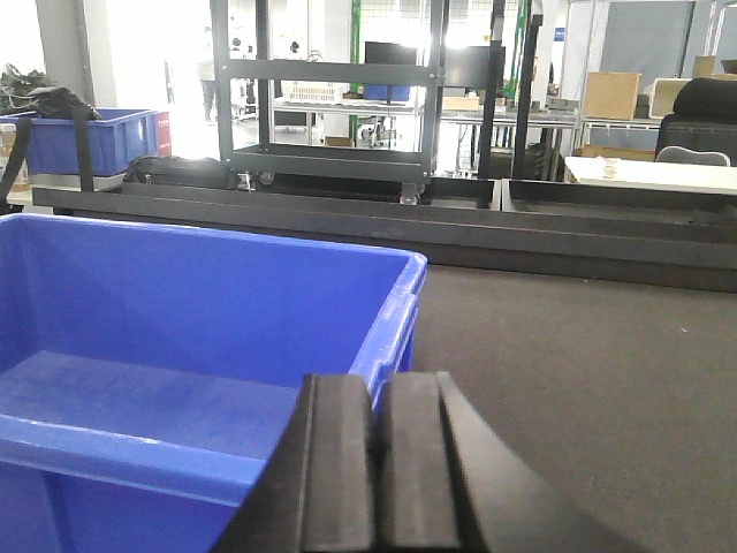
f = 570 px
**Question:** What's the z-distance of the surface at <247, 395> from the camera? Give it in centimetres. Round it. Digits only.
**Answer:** 59

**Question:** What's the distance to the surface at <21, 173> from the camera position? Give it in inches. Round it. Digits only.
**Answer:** 63

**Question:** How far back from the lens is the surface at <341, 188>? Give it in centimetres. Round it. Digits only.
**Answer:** 179

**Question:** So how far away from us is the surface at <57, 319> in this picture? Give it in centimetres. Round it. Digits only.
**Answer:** 65

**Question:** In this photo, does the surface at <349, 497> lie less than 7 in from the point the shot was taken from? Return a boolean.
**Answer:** True

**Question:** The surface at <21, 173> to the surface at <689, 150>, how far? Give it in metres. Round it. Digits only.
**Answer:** 2.82

